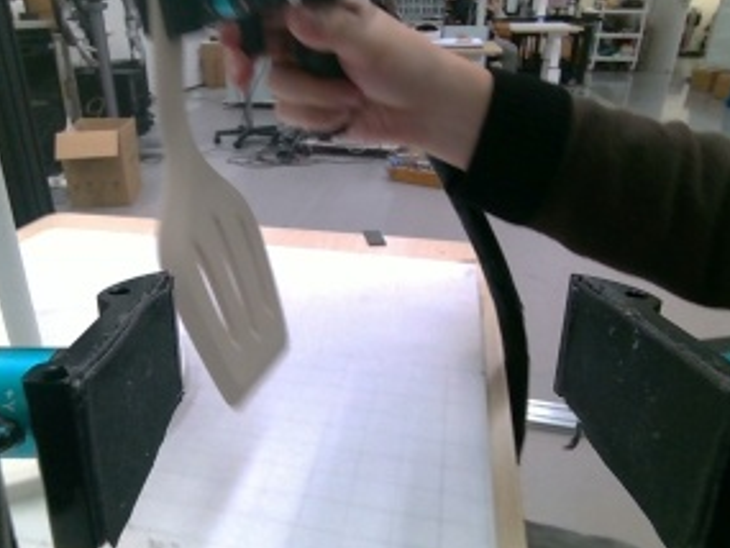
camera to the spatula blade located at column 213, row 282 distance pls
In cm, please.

22.5 centimetres

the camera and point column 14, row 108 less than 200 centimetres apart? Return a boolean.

True

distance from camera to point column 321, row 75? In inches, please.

11.5 inches

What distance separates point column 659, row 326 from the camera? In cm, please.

8.2 centimetres

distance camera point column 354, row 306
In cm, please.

49.2 centimetres

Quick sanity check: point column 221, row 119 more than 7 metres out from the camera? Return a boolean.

False

